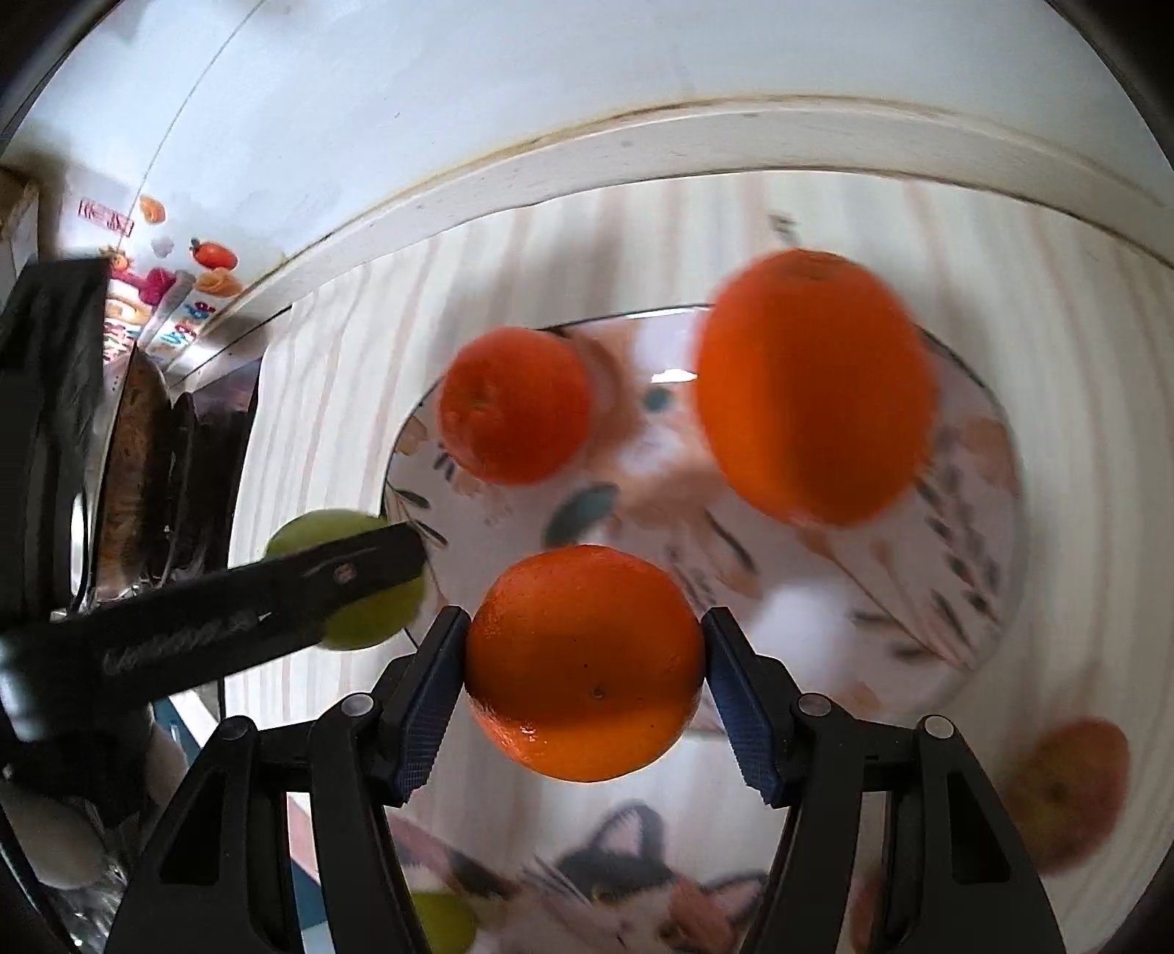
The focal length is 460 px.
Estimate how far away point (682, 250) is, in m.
0.203
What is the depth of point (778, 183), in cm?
18.5
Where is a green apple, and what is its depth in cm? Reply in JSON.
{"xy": [373, 617], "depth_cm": 13.9}
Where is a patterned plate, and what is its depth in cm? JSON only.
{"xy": [878, 614], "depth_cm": 13.6}
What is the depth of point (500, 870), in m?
0.185
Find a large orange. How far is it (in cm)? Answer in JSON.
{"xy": [515, 392], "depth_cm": 15.8}
